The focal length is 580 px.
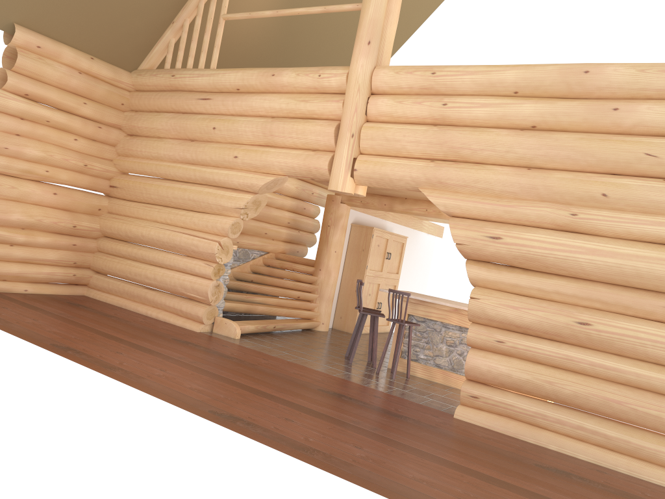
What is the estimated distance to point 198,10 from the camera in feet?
34.7

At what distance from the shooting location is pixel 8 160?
9.52 meters

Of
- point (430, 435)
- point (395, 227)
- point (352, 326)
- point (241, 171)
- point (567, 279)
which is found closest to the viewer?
point (430, 435)

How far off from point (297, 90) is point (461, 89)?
8.95 feet

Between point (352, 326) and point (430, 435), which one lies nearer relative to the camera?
point (430, 435)

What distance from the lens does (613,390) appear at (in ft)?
20.6

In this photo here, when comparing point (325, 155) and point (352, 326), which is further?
point (352, 326)

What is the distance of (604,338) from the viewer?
20.8ft

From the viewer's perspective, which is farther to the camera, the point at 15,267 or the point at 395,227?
the point at 395,227

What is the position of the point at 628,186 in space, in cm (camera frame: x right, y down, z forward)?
(329, -70, 640)

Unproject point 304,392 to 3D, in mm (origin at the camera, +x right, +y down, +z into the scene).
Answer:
(-339, 1716, 6903)

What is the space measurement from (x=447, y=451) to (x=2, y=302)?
713 cm

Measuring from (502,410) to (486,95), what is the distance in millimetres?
3990

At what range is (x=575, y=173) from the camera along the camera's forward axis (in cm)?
677

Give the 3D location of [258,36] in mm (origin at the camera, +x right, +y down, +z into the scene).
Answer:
(-1573, -4513, 12182)

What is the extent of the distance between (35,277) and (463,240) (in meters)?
7.55

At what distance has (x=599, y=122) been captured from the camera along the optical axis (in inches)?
264

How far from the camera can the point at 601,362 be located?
6.35 metres

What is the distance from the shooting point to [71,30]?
987 cm

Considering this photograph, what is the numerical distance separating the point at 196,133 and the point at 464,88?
189 inches

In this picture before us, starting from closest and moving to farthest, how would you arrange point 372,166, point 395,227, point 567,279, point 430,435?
point 430,435 < point 567,279 < point 372,166 < point 395,227

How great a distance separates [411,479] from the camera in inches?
187

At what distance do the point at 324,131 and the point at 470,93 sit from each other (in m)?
2.20
